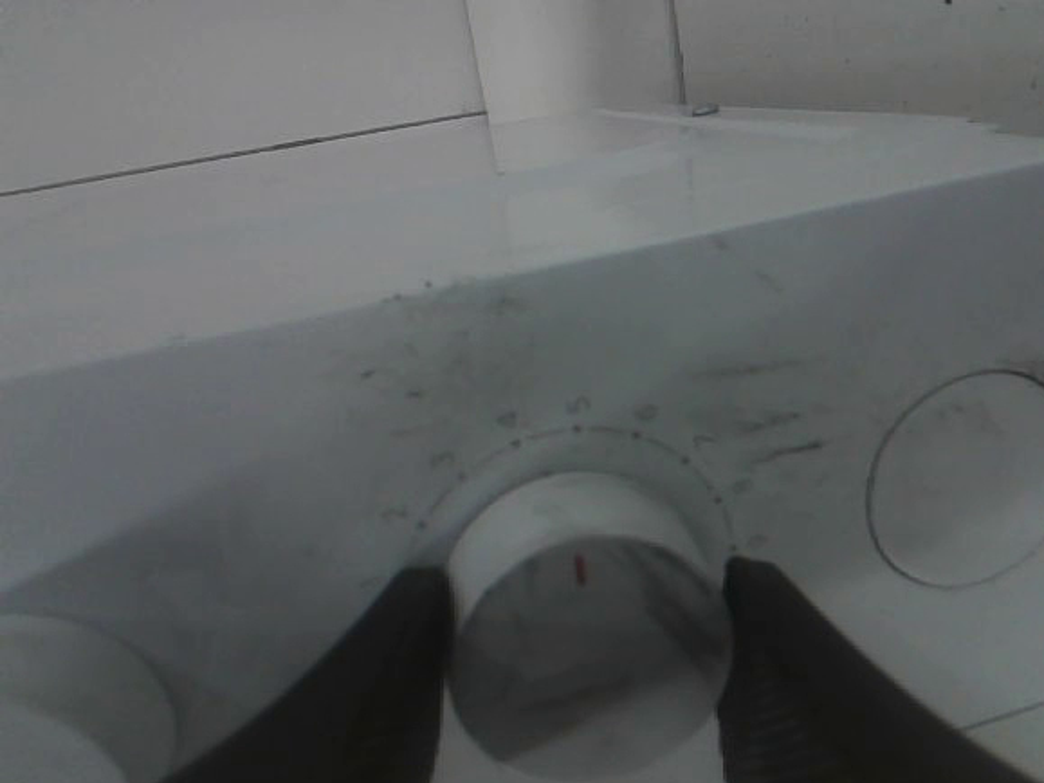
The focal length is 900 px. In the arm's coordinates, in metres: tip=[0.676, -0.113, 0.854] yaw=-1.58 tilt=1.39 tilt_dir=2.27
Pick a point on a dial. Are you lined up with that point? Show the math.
Dial: pixel (577, 569)
Going straight down, the gripper lands at: (577, 631)
Offset right in the picture ≈ -0.003 m
Offset up in the picture ≈ 0.016 m
Picture right, in the arm's axes = (cos(yaw), sin(yaw)) = (cos(-1.58), sin(-1.58)) = (-0.009, -1.000)
Picture up, in the arm's axes = (-sin(yaw), cos(yaw)) = (1.000, -0.009)
Move = offset right × picture right + offset up × picture up = -0.003 × (-0.009, -1.000) + 0.016 × (1.000, -0.009) = (0.016, 0.003) m
New position = tip + move = (0.676, -0.113) + (0.016, 0.003) = (0.692, -0.110) m
Distance to move = √(0.016² + 0.003²) = 0.016 m
Lined up (within 0.02 m)? 0.016 < 0.02, so yes
